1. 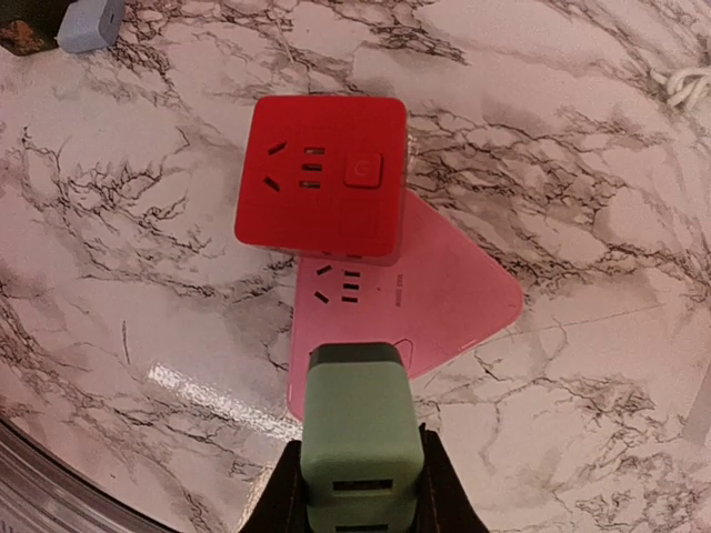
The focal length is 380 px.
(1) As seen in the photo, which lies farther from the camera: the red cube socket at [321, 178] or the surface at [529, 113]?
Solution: surface at [529, 113]
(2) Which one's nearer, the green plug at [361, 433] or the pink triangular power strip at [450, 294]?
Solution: green plug
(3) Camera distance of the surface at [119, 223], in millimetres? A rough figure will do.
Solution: 219
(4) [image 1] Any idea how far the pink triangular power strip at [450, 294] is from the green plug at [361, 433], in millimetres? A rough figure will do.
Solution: 118
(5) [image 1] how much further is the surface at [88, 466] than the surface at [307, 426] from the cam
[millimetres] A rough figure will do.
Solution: 135
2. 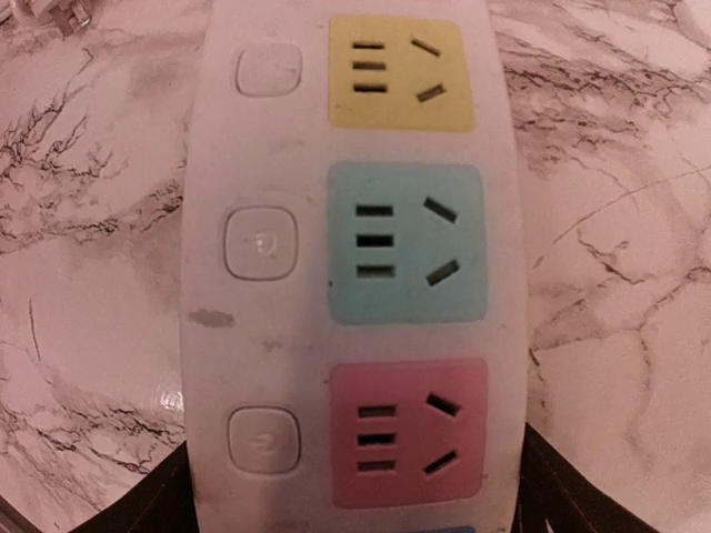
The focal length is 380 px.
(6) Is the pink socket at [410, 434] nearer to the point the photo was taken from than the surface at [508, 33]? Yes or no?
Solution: Yes
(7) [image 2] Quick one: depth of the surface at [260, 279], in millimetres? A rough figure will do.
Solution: 76
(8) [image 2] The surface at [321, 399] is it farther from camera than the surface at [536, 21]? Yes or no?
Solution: No
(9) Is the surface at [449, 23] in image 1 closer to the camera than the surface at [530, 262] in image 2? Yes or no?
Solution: No
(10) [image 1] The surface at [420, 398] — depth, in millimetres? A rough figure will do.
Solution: 223
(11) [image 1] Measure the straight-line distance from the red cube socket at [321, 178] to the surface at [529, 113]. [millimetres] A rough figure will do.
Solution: 182
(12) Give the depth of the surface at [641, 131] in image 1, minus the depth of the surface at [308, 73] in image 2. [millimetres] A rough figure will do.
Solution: 154
